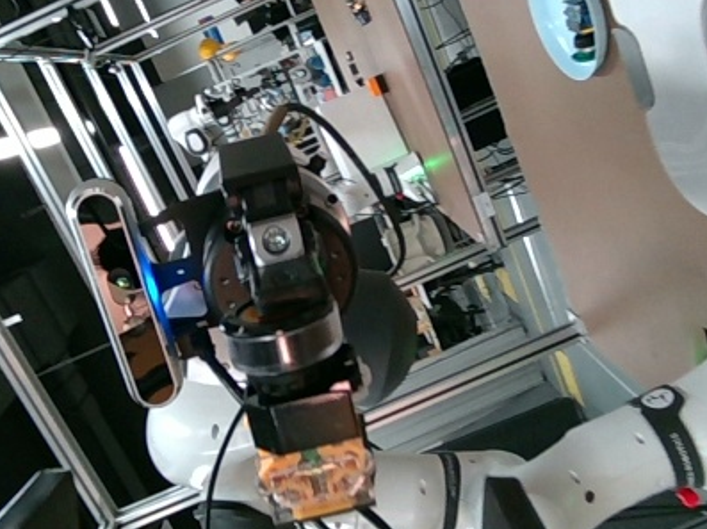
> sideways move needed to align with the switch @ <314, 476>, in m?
right 0.006 meters
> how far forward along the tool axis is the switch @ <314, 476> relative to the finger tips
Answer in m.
0.039 meters
